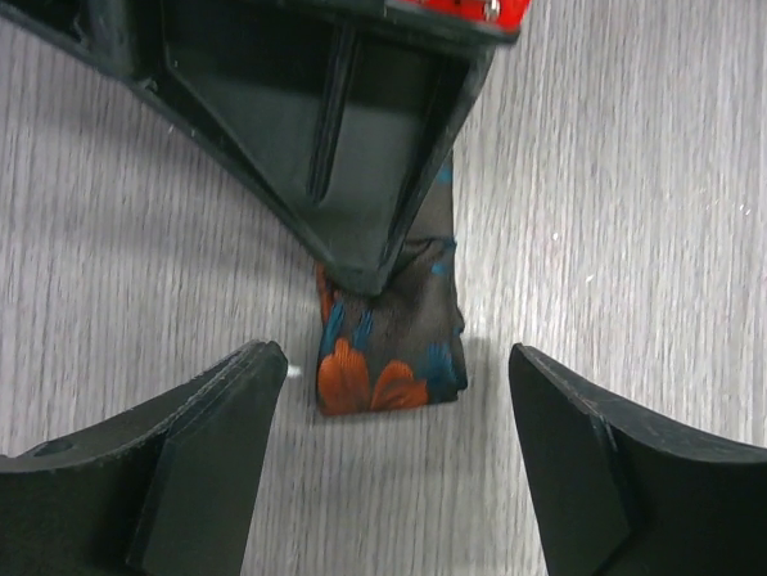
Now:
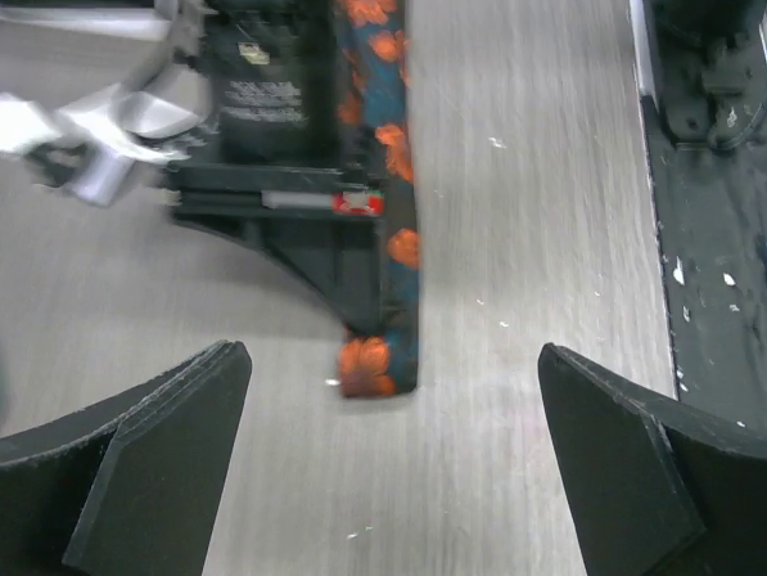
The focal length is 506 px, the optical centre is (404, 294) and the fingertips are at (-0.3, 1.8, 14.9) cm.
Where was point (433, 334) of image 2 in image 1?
[476, 289]
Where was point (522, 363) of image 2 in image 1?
[614, 346]
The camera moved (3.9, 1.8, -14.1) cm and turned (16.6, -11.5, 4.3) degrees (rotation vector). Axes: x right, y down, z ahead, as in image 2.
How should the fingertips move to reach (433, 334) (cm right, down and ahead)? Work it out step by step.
Same point in image 1: (476, 289)
Lens distortion: small
Corrected for the turn = (476, 289) rotated by (-16.6, 11.5, -4.3) degrees = (595, 433)
Shift in x = 595 - 433 = 162 px
Pixels from centre = 595 - 404 = 191 px
Depth = (focal length × move right - pixels from centre × move ahead) / shift = (506 × 3.9 - 191 × (-14.1)) / 162 = (1973.4 - (-2693.1)) / 162 = 4666.5 / 162 = 28.8 cm
Right of the camera = (x - centre x) × depth / focal length = (433 - 404) × 28.8 / 506 = 1.7 cm
Down from the camera = (y - centre y) × depth / focal length = (334 - 294) × 28.8 / 506 = 2.3 cm
Offset = (right, down, depth) - fingertips = (1.7, 2.3, 28.8) - (-0.3, 1.8, 14.9) = (2.0, 0.5, 13.9) cm
Between the fingers? no
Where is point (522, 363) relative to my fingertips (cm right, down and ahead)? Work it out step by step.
Same point in image 1: (614, 346)
Lens distortion: small
Corrected for the turn = (614, 346) rotated by (-16.6, 11.5, -4.3) degrees = (780, 496)
Shift in x = 780 - 522 = 258 px
Pixels from centre = 780 - 404 = 376 px
Depth = (focal length × move right - pixels from centre × move ahead) / shift = (506 × 3.9 - 376 × (-14.1)) / 258 = (1973.4 - (-5301.6)) / 258 = 7275 / 258 = 28.2 cm
Right of the camera = (x - centre x) × depth / focal length = (522 - 404) × 28.2 / 506 = 6.6 cm
Down from the camera = (y - centre y) × depth / focal length = (363 - 294) × 28.2 / 506 = 3.8 cm
Offset = (right, down, depth) - fingertips = (6.6, 3.8, 28.2) - (-0.3, 1.8, 14.9) = (6.9, 2.0, 13.3) cm
Between the fingers? no
